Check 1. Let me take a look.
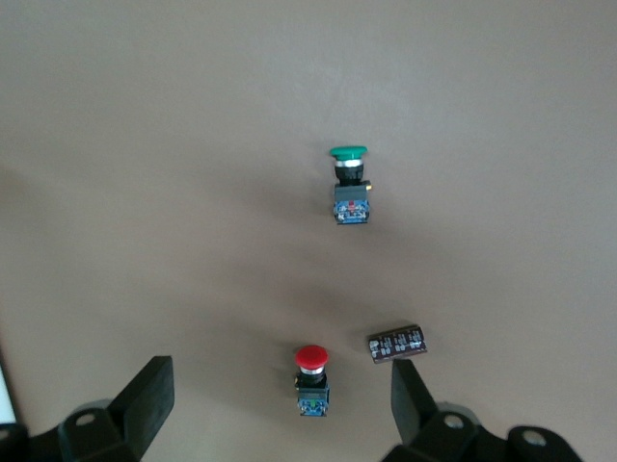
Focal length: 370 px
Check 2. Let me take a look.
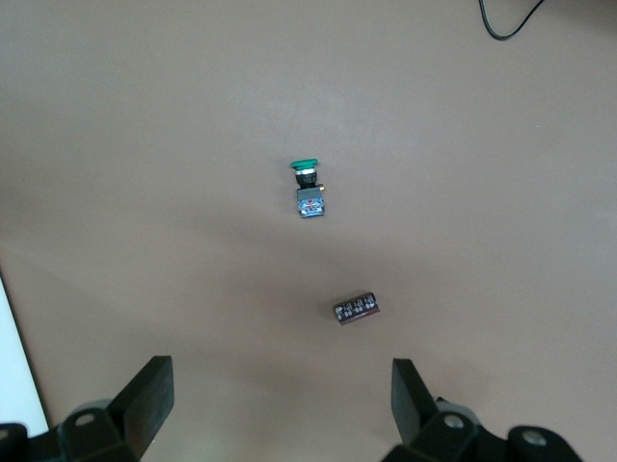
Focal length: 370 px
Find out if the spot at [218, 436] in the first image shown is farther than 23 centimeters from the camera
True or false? true
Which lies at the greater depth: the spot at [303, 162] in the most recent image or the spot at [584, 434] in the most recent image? the spot at [584, 434] in the most recent image
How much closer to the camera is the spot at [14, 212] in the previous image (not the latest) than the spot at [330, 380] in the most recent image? 13.8 centimeters
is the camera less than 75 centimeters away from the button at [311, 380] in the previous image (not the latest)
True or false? true
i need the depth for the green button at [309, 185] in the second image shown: 52.1 centimeters
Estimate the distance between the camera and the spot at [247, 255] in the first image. 43.4 centimeters
